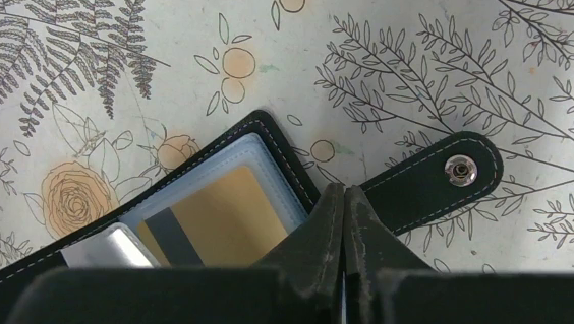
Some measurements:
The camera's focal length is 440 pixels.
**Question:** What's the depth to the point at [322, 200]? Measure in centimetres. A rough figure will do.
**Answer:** ~13 centimetres.

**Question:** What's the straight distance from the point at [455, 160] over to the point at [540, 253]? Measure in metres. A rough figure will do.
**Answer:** ~0.04 metres.

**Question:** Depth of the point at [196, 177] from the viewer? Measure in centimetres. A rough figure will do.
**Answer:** ~16 centimetres.

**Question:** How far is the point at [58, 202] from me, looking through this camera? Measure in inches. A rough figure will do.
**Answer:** ~8 inches.

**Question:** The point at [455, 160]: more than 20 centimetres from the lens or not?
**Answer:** No.

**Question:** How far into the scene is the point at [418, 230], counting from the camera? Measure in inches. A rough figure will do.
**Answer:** ~6 inches.

